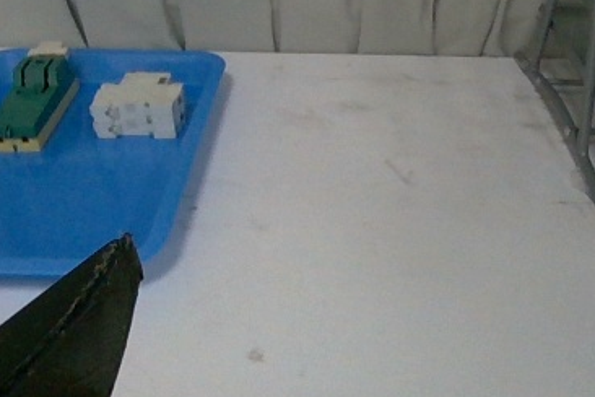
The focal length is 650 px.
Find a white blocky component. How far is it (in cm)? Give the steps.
Position in the image: (145, 103)
Endpoints: (91, 104), (184, 104)
Size in pixels = 184 − 91 = 93 px
Physical size ≈ 8.2 cm
Distance from the camera = focal length × physical size ÷ size in pixels = 650 × 8.2 ÷ 93 = 57.3 cm
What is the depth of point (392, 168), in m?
0.568
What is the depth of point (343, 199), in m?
0.531
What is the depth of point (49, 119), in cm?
59.2
